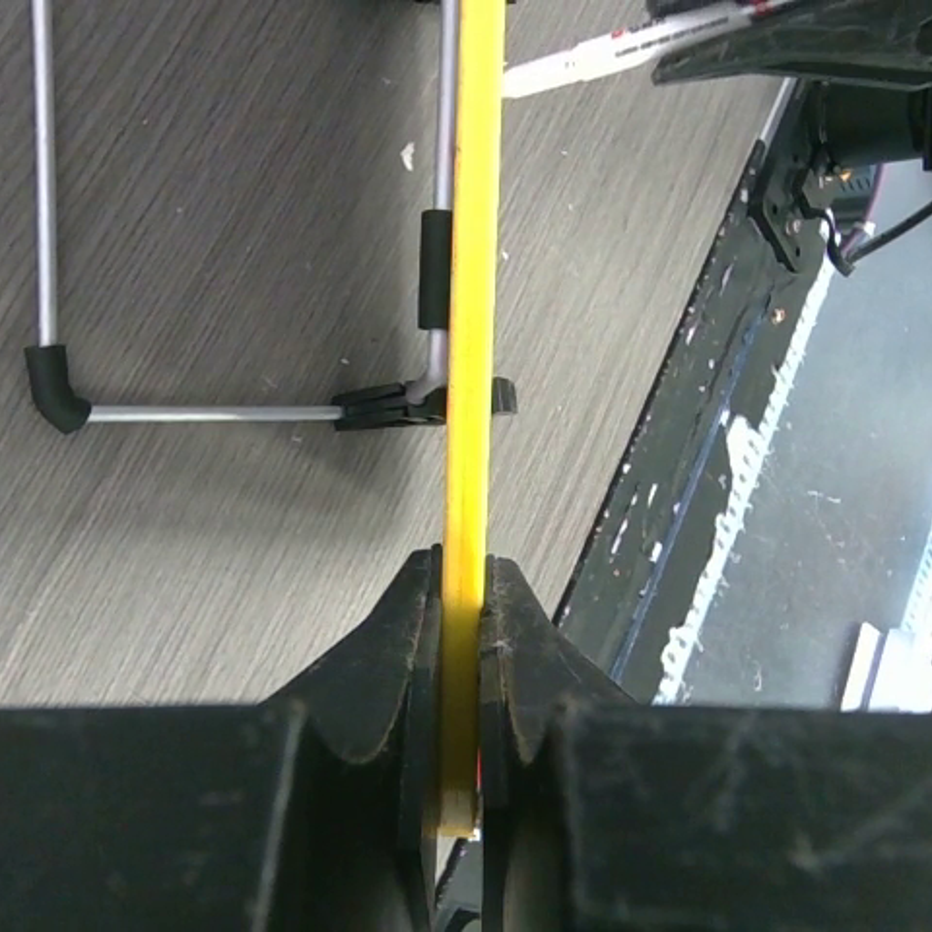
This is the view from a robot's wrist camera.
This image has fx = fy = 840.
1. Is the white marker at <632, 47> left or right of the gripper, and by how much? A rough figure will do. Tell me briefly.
It's 46 millimeters right.
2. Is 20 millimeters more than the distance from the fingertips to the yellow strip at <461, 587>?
No
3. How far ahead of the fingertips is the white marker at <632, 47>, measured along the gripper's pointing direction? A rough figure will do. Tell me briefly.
It's 148 millimeters.
